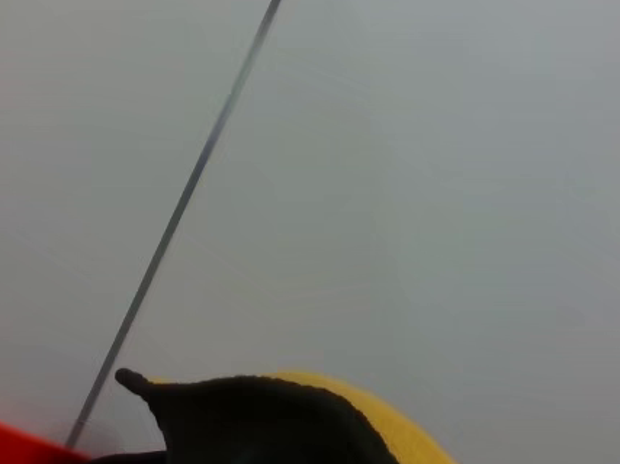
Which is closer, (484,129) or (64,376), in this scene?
(64,376)

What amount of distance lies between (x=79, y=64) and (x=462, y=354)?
23.8 cm

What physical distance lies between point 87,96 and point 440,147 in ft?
0.598

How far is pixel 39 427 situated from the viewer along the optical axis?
0.358 m

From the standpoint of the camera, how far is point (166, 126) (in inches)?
15.11

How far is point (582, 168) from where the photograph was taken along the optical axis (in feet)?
1.637

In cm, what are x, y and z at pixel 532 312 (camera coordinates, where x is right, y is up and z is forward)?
(11.8, -4.3, 48.1)

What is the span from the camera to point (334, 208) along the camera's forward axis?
1.392 ft

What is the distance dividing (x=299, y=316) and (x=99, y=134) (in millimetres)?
125

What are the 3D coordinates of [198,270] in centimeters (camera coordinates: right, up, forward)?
(-5.0, -1.7, 39.1)

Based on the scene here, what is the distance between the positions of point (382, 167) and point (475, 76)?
76 millimetres

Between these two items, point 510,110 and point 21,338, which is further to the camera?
point 510,110

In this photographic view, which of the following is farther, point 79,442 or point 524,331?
point 524,331

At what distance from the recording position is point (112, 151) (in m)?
0.372

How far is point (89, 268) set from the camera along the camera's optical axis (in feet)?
1.206

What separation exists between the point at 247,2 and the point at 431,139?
4.65 inches

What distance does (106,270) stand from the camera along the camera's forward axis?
0.371 m

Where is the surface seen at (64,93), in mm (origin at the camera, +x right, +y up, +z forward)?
(-102, 58, 363)

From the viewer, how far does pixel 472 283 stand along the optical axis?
463mm

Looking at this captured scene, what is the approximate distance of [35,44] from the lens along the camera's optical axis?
357 millimetres

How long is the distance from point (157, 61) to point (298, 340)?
0.469ft
